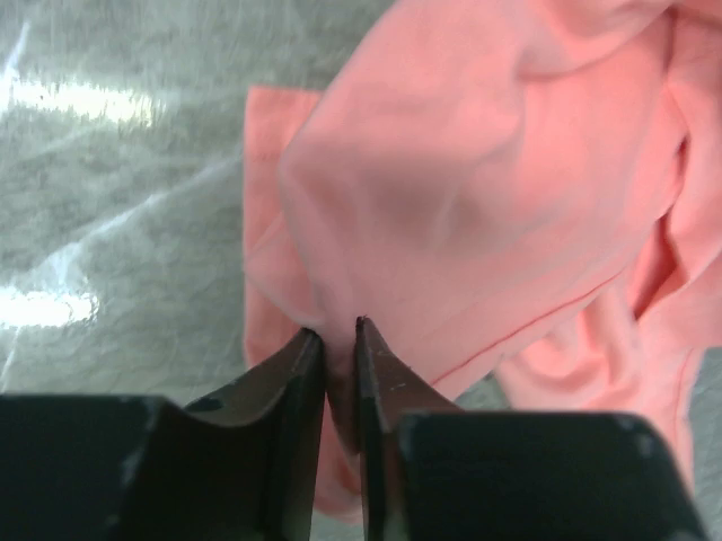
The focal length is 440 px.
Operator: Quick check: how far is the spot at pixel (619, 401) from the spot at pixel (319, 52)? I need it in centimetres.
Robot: roughly 25.3 cm
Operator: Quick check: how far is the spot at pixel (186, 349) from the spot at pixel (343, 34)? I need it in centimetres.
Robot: roughly 13.3 cm
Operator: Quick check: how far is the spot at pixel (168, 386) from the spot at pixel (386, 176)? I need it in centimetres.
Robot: roughly 11.7 cm
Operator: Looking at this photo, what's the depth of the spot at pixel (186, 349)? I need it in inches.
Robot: roughly 6.6 in
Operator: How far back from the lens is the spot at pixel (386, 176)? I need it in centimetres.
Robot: roughly 17.3 cm
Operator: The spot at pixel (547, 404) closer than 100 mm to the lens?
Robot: no
